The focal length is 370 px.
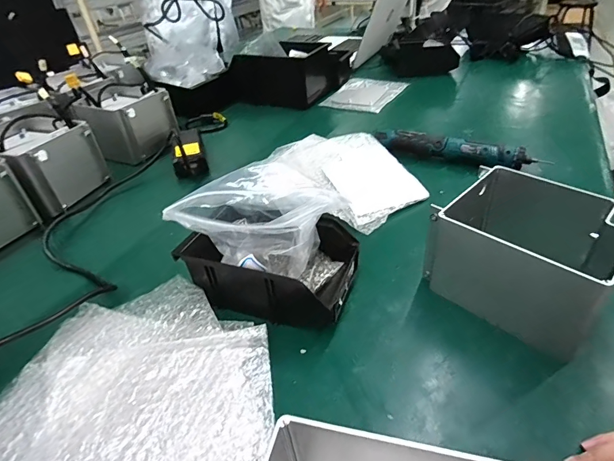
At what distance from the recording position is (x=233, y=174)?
1.143 feet

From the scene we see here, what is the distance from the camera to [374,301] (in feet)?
1.350

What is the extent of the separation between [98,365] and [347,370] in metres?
0.230

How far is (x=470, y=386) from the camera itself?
1.039ft

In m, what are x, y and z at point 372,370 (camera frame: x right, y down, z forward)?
(0.063, 0.131, 0.346)

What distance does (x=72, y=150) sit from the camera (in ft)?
1.999

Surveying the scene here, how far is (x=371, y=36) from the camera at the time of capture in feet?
3.649

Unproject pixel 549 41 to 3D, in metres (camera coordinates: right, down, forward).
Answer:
(0.723, -0.561, 1.064)

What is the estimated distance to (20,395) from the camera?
0.340 metres

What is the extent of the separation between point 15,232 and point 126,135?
23.9 centimetres

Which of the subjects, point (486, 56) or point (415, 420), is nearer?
point (415, 420)

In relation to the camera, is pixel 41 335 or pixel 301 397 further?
pixel 41 335

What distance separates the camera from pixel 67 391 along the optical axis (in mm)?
331

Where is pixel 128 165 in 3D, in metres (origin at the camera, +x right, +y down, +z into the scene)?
(-0.343, -0.126, 0.737)

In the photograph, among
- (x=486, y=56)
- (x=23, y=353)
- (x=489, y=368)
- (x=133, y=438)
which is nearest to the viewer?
(x=133, y=438)

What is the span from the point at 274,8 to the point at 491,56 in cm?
130.4

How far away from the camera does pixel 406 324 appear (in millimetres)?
379

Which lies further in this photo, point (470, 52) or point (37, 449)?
point (470, 52)

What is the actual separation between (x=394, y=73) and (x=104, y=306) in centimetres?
97.0

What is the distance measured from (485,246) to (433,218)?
5.9cm

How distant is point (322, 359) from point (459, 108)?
2.373ft

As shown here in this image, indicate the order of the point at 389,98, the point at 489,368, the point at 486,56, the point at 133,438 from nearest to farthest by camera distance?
1. the point at 133,438
2. the point at 489,368
3. the point at 389,98
4. the point at 486,56

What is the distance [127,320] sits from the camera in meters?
0.399
